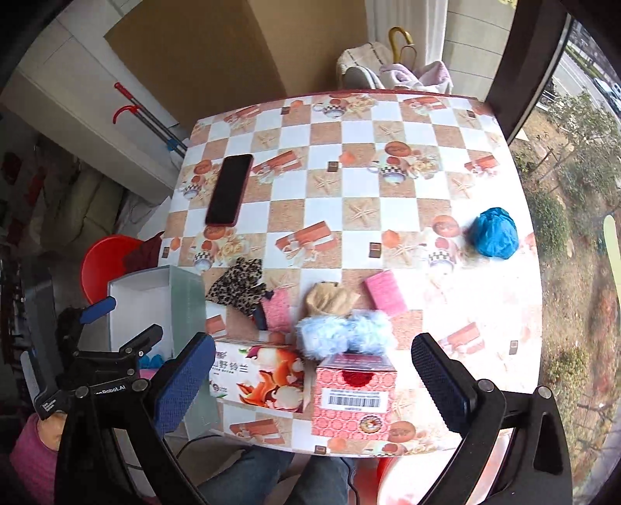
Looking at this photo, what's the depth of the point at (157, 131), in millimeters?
670 mm
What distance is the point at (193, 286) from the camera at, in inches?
15.1 in
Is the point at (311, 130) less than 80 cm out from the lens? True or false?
True
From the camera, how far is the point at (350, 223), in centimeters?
39.3 cm
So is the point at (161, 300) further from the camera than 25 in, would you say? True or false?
False
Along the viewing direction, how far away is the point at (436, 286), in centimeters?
34.5 cm
